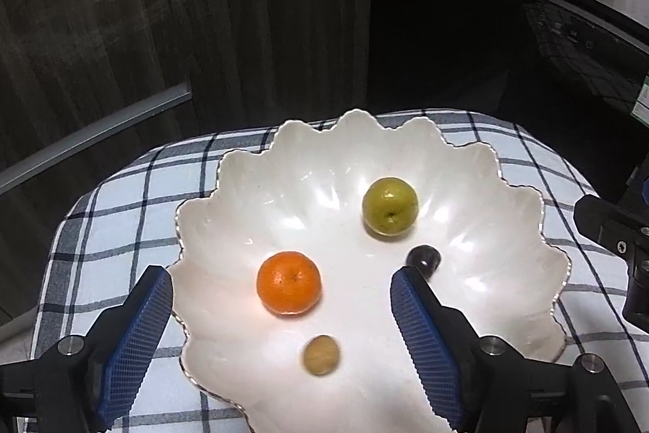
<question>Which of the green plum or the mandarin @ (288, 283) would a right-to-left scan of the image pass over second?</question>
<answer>the mandarin</answer>
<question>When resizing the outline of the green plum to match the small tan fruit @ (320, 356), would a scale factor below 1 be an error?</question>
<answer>no</answer>
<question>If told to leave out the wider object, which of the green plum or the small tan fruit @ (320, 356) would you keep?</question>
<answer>the small tan fruit</answer>
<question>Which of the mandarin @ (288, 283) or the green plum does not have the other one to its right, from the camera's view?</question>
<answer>the green plum</answer>
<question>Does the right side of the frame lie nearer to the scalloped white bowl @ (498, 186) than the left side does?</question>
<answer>yes</answer>
